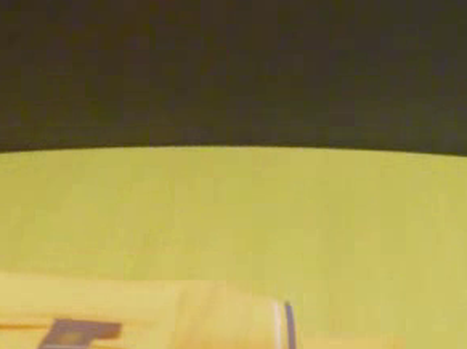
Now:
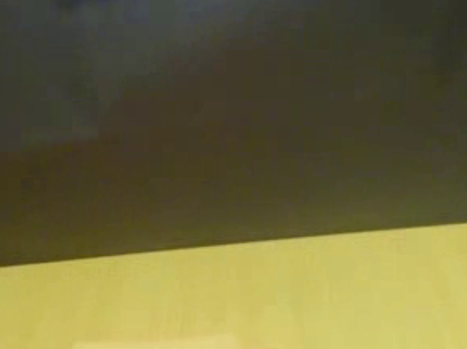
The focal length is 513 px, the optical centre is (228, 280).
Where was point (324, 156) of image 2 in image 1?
[394, 32]
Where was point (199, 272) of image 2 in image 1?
[186, 185]
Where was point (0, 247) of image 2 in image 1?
out of view
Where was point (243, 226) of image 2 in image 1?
[261, 126]
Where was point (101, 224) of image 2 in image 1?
[63, 109]
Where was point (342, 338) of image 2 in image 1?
[390, 312]
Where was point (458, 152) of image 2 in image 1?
out of view
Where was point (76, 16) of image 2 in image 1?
out of view
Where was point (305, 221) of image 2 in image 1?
[353, 129]
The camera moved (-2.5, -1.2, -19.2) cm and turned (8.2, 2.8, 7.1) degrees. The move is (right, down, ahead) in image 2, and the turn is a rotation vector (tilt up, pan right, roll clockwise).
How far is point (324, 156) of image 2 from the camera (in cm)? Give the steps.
Same point in image 1: (394, 32)
Lens distortion: too large to triangulate
Estimated depth ~ 53.7 cm
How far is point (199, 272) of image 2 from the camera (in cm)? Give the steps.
Same point in image 1: (186, 185)
Lens distortion: too large to triangulate
Estimated depth ~ 58.8 cm
